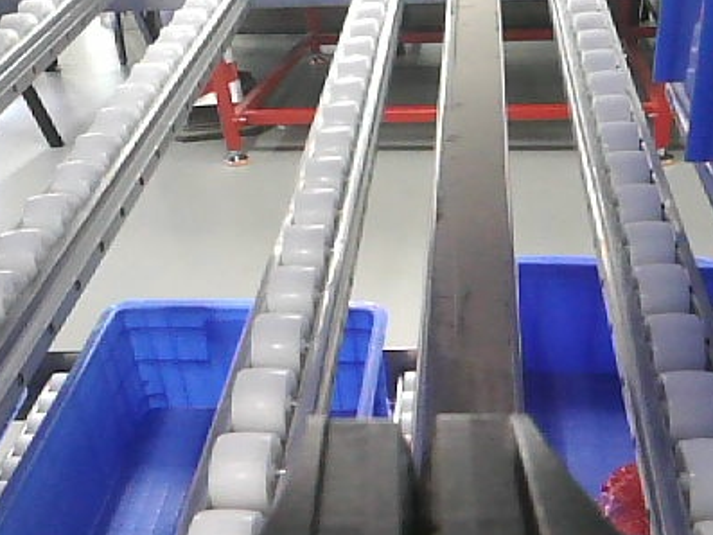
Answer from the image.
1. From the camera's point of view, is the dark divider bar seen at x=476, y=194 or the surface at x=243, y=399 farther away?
Probably the dark divider bar seen at x=476, y=194.
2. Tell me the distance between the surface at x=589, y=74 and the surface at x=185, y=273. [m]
Just about 1.671 meters.
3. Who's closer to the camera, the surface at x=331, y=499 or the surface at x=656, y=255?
Pretty sure it's the surface at x=331, y=499.
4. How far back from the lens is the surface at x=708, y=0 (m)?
0.415 meters from the camera.
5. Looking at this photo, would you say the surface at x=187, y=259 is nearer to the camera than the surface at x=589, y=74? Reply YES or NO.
NO
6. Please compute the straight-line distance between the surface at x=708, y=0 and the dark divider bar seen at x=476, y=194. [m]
Straight line: 0.144 meters.
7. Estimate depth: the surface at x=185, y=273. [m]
That's 2.178 meters.
